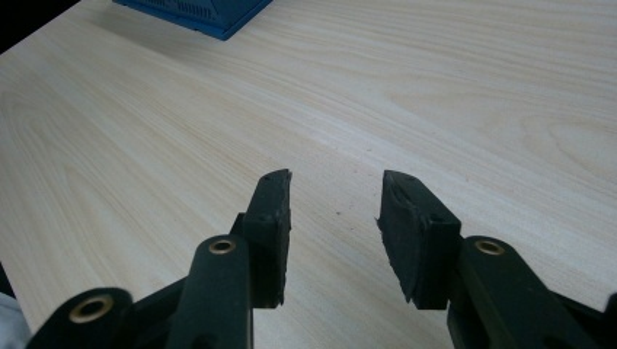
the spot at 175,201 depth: 20.4 cm
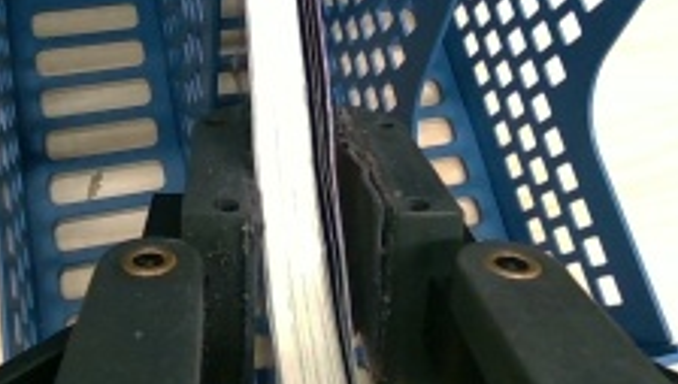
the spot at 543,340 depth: 6.7 cm
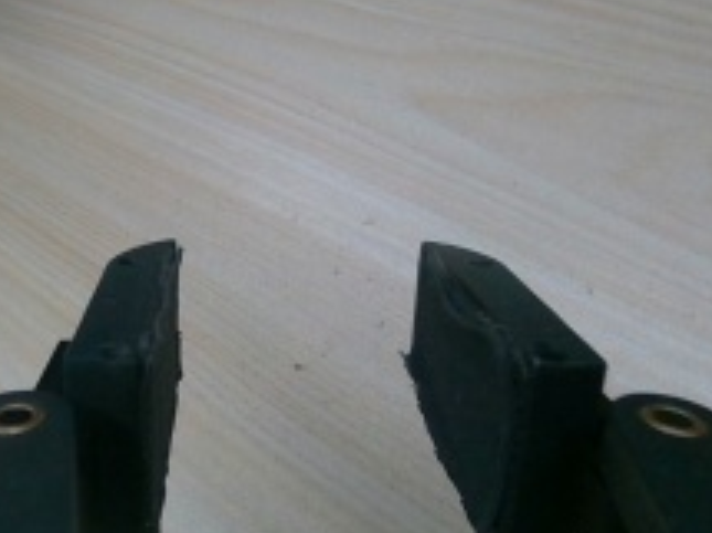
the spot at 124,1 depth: 26.1 cm
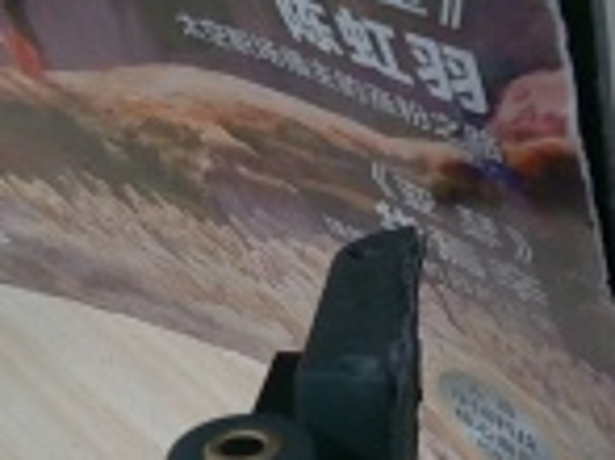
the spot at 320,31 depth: 9.2 cm
